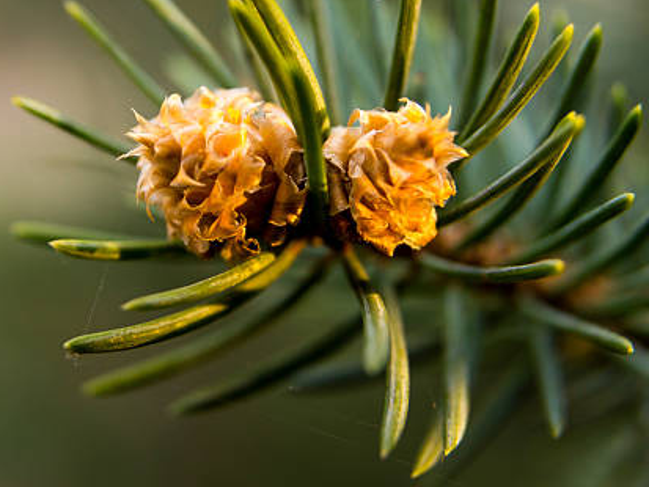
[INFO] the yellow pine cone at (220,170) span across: 11 millimetres
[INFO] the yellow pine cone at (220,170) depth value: 68 millimetres
